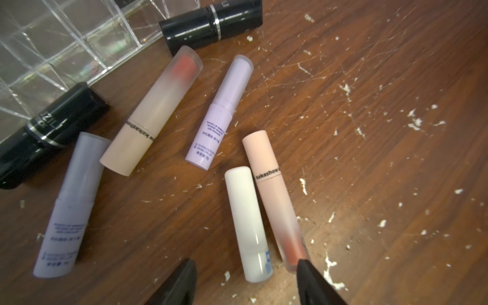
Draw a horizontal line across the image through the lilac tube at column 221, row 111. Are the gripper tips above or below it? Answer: Below.
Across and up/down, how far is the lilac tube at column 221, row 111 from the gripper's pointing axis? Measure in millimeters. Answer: Left by 16 mm, then up by 66 mm.
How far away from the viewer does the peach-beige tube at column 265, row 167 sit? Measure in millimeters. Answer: 117 mm.
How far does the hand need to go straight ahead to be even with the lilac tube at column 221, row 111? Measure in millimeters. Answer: 59 mm.
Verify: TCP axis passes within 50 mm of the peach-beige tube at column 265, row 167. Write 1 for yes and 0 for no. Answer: 1
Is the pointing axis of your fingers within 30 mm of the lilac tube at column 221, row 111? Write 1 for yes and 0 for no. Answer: 0
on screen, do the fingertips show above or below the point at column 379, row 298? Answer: Above.
